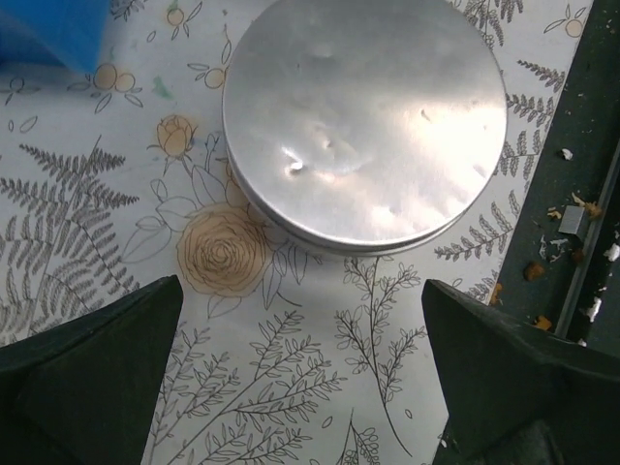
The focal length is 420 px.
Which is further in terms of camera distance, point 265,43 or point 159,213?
point 159,213

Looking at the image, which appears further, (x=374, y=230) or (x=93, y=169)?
(x=93, y=169)

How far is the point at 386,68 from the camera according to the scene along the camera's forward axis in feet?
0.393

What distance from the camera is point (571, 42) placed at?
0.626 feet

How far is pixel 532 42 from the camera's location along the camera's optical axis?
19.1 centimetres

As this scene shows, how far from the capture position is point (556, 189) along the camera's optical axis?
20.0 centimetres

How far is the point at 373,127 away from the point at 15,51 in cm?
16.5

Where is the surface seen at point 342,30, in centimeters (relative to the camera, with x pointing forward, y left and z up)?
(12.1, -0.9, 5.9)

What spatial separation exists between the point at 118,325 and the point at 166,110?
0.119 metres

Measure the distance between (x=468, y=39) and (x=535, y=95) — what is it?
3.40 inches

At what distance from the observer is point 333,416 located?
0.560 ft

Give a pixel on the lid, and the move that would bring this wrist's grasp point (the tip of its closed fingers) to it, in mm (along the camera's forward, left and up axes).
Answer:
[364,122], offset (-31, -20, 51)

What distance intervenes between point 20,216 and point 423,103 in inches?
6.94

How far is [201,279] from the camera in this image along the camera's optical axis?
178 millimetres

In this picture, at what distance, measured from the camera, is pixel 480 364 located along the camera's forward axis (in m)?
0.100

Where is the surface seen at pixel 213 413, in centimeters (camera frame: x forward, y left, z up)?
(17.1, 4.0, -7.5)

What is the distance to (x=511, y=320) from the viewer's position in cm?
10.4

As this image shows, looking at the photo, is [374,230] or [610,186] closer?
[374,230]
